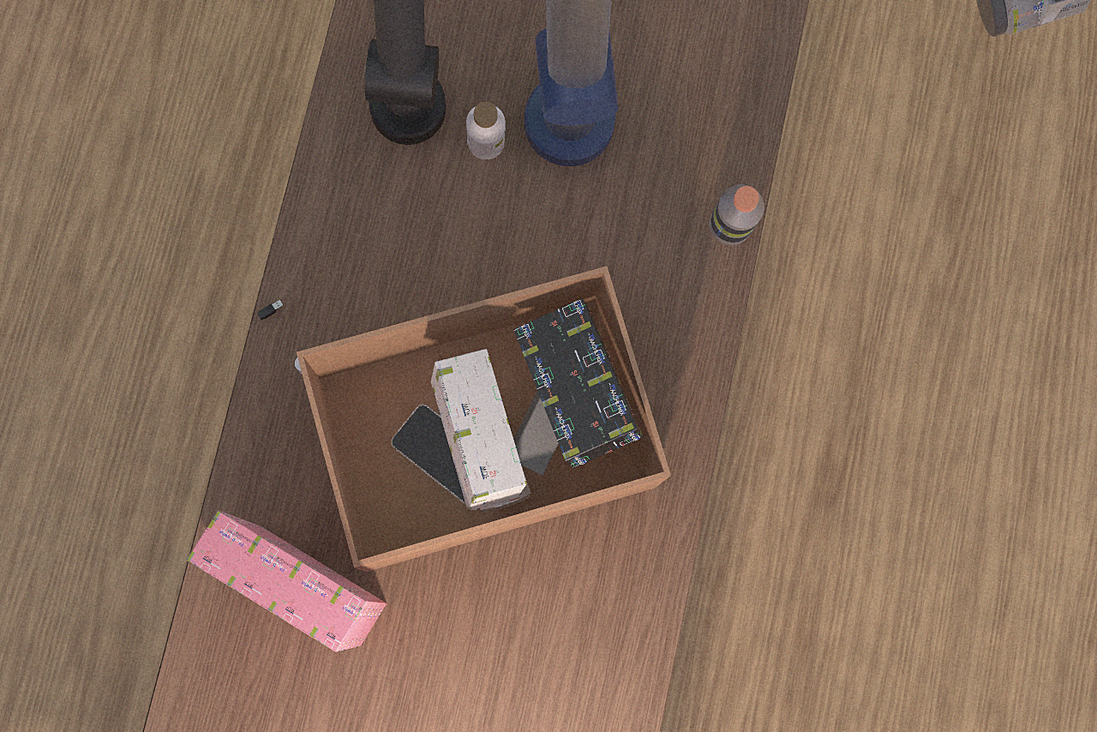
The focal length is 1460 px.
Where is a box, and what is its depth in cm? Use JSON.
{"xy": [477, 429], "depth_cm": 165.6}
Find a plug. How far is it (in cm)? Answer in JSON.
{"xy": [269, 309], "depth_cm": 187.1}
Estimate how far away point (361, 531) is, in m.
1.835
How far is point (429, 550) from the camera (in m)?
1.773
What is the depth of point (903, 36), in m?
2.872
